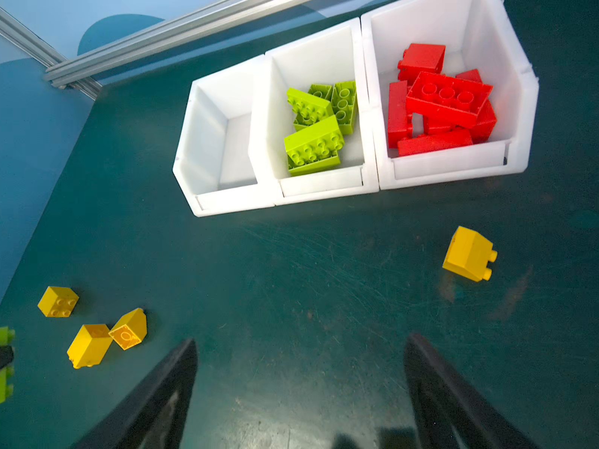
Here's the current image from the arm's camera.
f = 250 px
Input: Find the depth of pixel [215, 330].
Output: 31.0 centimeters, roughly.
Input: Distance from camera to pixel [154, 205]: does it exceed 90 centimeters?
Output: no
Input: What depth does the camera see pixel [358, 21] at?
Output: Roughly 28.2 centimeters.
